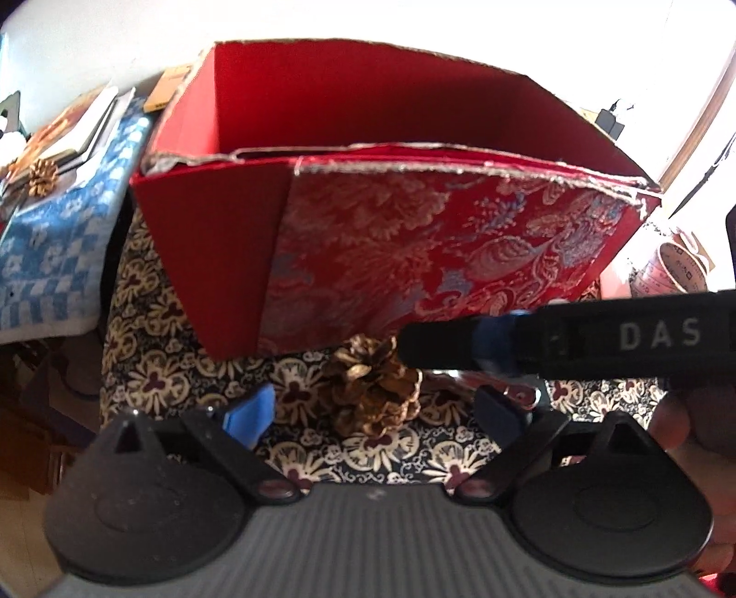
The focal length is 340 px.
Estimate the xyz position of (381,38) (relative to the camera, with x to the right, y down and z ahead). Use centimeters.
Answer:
(0.5, -50.6, 50.3)

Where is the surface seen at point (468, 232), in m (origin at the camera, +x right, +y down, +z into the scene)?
(0.041, -0.033, 0.149)

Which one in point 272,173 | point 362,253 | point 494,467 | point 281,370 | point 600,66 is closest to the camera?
point 494,467

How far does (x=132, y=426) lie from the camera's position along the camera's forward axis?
0.069m

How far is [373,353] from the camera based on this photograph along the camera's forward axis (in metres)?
0.170

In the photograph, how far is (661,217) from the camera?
0.436 metres

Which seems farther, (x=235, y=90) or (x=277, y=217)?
(x=235, y=90)

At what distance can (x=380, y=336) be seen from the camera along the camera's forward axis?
211 mm

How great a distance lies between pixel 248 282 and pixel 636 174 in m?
0.264

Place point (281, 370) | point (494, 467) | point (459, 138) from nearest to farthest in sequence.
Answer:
point (494, 467) < point (281, 370) < point (459, 138)

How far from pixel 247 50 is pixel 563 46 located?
78.7cm

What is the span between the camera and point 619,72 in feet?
2.051

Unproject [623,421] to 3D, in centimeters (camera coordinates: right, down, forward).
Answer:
(6.8, 3.2, 7.2)

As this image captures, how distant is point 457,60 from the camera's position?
24.5 centimetres

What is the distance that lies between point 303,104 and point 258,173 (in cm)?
20.8

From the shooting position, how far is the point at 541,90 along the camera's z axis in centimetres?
25.3

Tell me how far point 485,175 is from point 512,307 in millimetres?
136

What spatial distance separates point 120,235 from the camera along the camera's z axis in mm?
253

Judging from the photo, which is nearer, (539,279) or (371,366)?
(371,366)

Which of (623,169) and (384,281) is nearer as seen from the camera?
(384,281)

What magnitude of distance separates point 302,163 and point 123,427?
9.2 centimetres

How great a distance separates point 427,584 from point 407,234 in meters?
0.124

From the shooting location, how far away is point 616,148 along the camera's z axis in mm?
196
